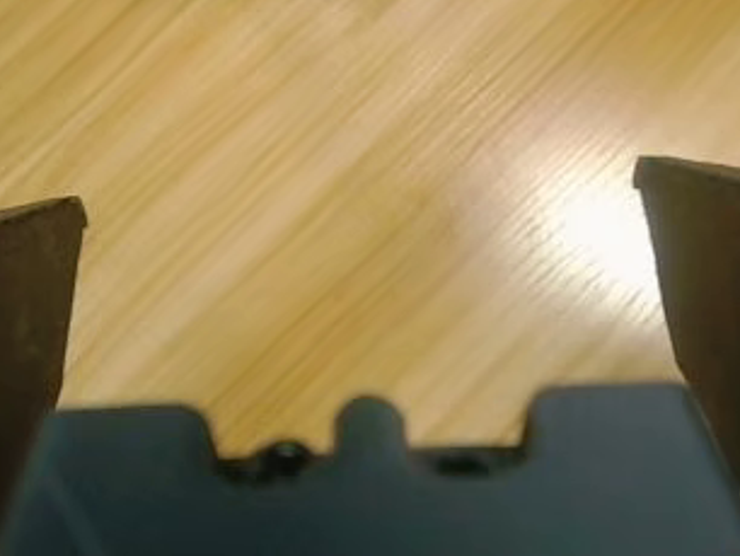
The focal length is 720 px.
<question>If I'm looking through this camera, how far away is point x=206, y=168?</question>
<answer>Roughly 281 mm</answer>
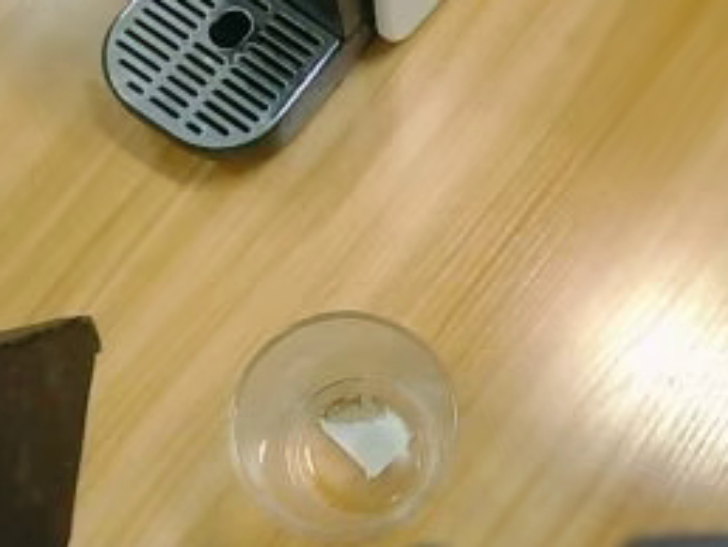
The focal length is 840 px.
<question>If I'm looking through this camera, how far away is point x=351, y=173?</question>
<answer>Roughly 369 mm</answer>
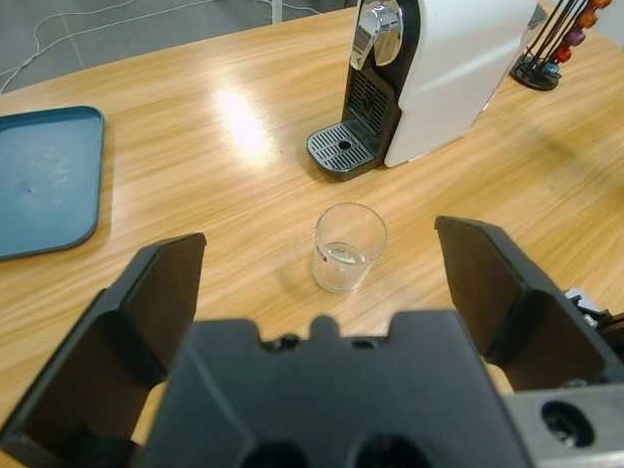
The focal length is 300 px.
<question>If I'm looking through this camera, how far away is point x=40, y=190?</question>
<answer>Roughly 381 mm</answer>
